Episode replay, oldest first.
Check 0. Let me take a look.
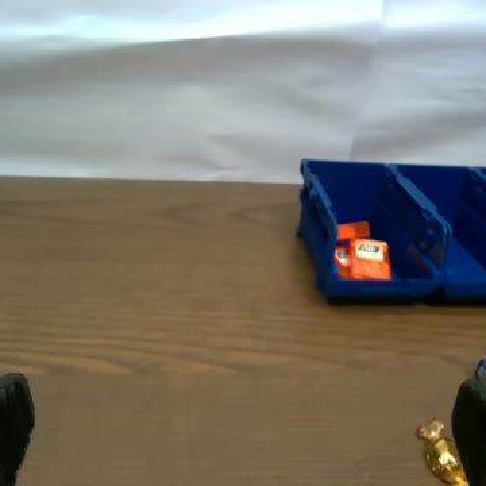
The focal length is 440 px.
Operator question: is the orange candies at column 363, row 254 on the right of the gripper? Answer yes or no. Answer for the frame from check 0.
yes
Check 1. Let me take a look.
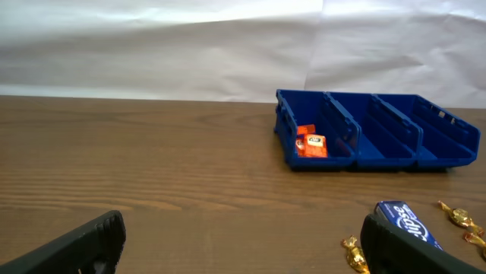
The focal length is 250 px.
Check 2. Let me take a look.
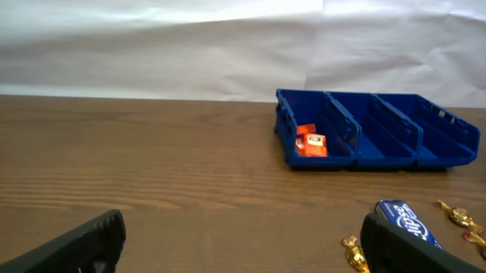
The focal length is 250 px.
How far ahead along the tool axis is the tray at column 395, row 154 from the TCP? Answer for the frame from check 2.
304mm
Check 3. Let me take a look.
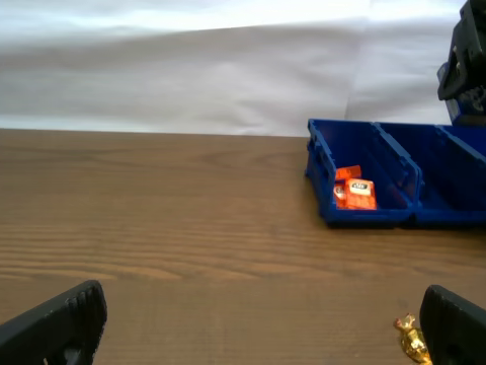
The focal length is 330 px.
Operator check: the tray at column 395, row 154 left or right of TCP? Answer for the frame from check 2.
right
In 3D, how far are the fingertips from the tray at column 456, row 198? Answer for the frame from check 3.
433mm
